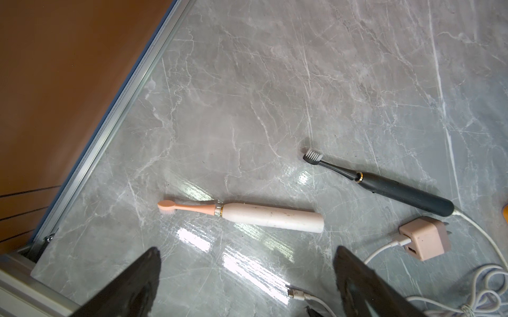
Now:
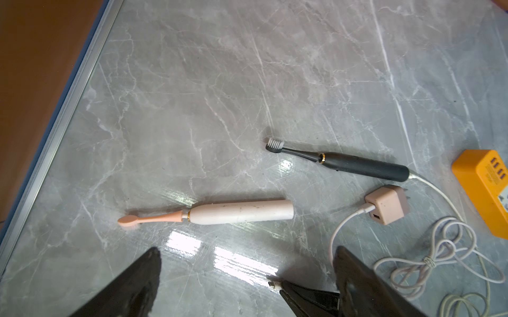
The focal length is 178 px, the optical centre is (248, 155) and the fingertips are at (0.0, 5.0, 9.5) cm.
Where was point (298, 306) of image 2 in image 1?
out of view
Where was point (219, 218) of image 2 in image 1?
[250, 218]
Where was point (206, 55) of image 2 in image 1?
[258, 61]
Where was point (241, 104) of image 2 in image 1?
[284, 112]
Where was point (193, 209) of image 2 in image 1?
[226, 205]
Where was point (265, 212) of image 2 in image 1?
[295, 221]
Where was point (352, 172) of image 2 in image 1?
[388, 197]
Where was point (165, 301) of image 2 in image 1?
[186, 288]
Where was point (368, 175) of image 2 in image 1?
[406, 202]
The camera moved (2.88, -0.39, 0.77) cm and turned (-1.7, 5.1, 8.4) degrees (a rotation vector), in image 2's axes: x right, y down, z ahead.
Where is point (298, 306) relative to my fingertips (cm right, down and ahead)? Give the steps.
In image 1: out of view, so can't triangulate
Depth ≈ 22.3 cm
Right of the camera ≈ 6.3 cm
Down from the camera ≈ 17.8 cm
From the fingertips = (right, down, depth) - fingertips = (6.3, 17.8, 22.3) - (0.0, 5.0, 9.5) = (6.3, 12.8, 12.8) cm
Between the fingers? no
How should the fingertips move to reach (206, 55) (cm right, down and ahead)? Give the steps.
In image 1: (258, 61)
Lens distortion: small
Corrected for the turn = (258, 61) rotated by (1.7, -5.1, -8.4) degrees = (228, 55)
Shift in x = 228 - 206 = 22 px
Pixels from centre = 228 - 248 = -20 px
Depth = (focal length * move right - pixels from centre * move ahead) / shift = (178 * 2.88 - (-20) * 0.77) / 22 = (512.64 - (-15.4)) / 22 = 528.04 / 22 = 24.0 cm
Right of the camera ≈ -5.7 cm
Down from the camera ≈ -12.7 cm
From the fingertips = (right, down, depth) - fingertips = (-5.7, -12.7, 24.0) - (0.0, 5.0, 9.5) = (-5.7, -17.7, 14.5) cm
Between the fingers? no
